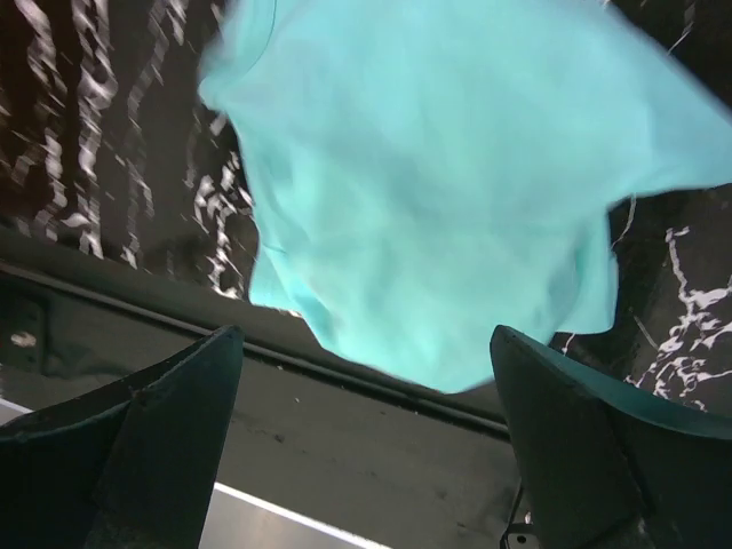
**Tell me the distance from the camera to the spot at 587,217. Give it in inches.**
9.5

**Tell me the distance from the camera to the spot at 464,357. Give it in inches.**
10.6

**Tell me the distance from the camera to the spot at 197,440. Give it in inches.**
4.4

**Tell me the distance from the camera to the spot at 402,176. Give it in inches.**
10.1

